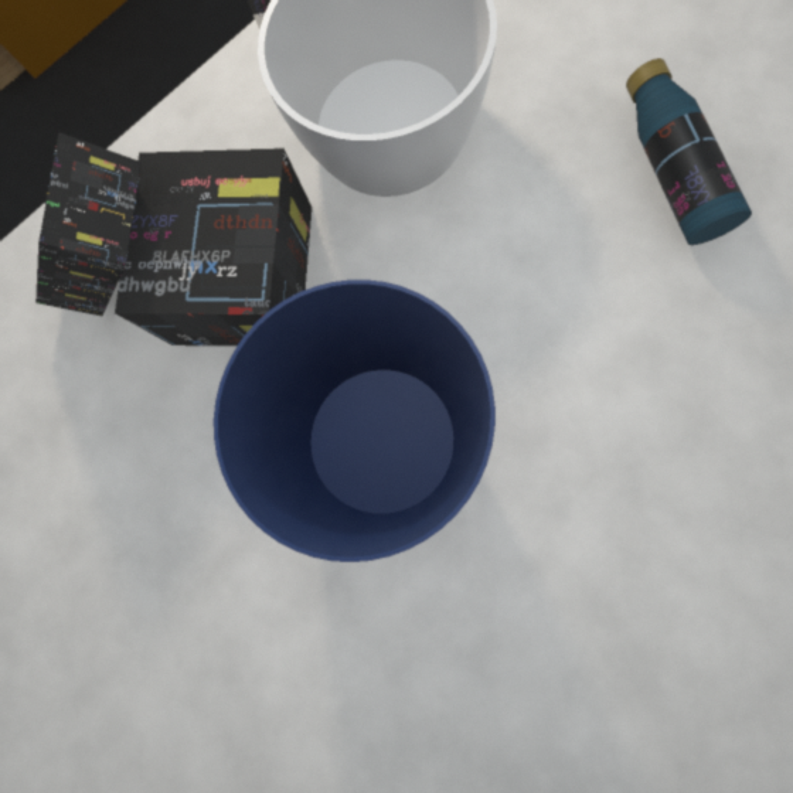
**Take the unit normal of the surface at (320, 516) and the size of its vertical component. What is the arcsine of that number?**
10°.

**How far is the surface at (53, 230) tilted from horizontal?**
41°.

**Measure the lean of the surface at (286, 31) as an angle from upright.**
6°.

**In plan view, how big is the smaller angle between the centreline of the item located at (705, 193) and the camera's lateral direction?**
73°.

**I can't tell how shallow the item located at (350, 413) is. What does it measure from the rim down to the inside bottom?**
12.0 centimeters.

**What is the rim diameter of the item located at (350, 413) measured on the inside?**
14.4 centimeters.

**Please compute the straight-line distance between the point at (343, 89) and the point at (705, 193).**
30.1 centimeters.

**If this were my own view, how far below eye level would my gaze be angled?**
77°.

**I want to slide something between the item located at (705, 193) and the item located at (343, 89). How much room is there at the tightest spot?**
11.4 centimeters.

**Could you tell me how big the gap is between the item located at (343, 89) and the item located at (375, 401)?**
11.3 centimeters.

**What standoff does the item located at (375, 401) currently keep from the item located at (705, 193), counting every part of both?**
20.5 centimeters.

